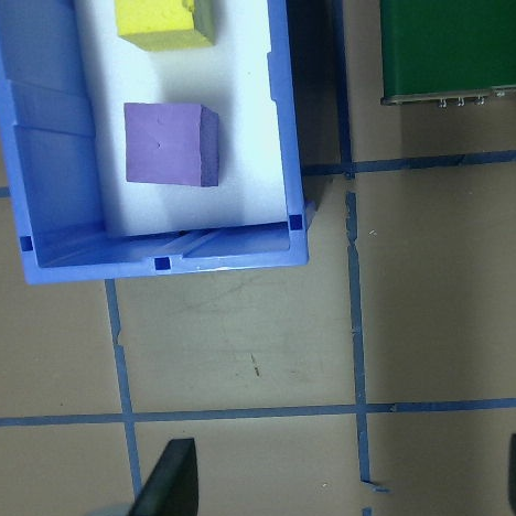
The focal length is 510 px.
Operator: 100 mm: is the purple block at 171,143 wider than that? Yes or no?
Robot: No
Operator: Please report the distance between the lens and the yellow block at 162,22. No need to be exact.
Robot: 371 mm
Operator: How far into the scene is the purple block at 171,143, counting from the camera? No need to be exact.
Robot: 385 mm
